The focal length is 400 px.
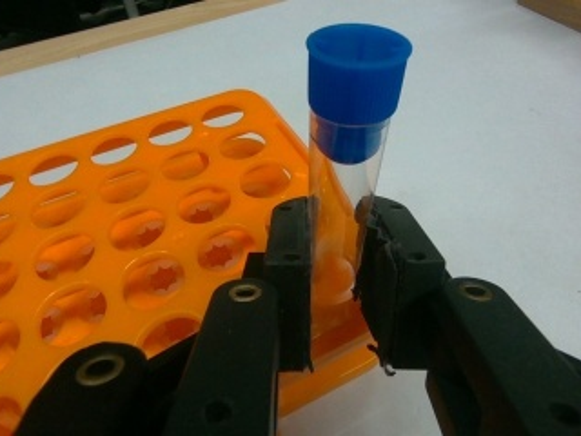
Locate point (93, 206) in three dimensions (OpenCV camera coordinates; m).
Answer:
(-0.068, -0.004, 0.137)

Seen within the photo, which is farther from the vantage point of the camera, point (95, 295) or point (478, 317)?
point (95, 295)

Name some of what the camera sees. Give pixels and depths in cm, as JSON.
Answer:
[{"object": "blue cap", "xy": [353, 137], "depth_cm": 5.7}]

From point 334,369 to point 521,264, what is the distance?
0.108 meters

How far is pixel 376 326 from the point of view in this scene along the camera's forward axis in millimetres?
84

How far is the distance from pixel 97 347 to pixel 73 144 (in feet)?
0.400

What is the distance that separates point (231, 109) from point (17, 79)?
21.8 cm

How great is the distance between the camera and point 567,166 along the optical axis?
20.2 cm

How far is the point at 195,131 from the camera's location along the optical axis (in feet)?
0.528

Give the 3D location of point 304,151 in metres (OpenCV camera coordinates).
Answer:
(0.005, -0.025, 0.147)

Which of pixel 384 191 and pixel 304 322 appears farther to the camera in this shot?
pixel 384 191

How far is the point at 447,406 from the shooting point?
0.217ft

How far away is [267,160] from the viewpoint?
14.7cm

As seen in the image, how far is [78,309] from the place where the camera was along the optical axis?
0.113 m

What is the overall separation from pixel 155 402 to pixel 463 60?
0.292 m

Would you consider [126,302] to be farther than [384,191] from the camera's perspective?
No

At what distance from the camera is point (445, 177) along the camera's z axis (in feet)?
0.663

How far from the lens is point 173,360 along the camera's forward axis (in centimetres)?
6.8
